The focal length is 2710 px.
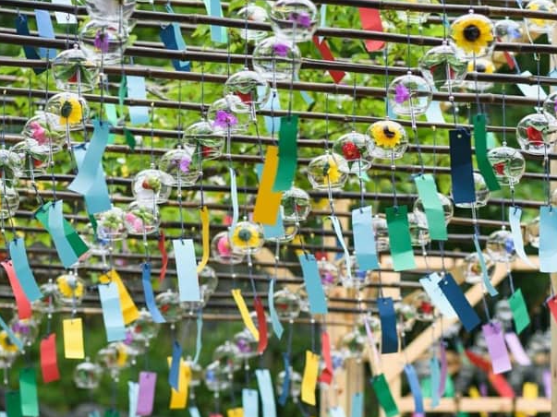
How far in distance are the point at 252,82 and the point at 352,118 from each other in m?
0.93

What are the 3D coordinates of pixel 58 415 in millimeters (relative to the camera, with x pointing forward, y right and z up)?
(21346, -1727, -1629)

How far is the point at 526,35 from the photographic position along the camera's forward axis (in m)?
9.75

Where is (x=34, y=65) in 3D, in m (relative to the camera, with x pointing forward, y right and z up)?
(8.54, -0.77, 0.45)

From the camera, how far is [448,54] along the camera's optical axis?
7.31m

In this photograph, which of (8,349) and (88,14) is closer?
(88,14)

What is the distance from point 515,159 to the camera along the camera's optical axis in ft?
27.8

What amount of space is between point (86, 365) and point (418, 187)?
658cm

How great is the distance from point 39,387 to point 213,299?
15.2 metres

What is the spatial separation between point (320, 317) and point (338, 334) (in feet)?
2.39

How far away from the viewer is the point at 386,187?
15076 millimetres

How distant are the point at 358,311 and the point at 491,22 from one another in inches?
273

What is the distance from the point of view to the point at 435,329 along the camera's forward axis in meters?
15.7

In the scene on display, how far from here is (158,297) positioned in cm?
1274

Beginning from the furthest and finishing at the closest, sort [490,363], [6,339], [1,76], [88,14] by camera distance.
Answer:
[490,363]
[6,339]
[1,76]
[88,14]

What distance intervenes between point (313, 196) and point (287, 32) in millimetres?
5680

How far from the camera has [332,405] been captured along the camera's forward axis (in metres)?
15.7

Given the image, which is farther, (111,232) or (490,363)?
(490,363)

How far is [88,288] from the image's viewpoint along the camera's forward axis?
1304cm

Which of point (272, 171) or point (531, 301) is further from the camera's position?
point (531, 301)

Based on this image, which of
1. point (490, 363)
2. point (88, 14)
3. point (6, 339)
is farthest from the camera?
point (490, 363)

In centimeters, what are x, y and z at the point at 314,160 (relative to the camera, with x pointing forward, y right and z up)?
(845, 11, 15)

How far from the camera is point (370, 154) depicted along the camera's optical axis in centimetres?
815
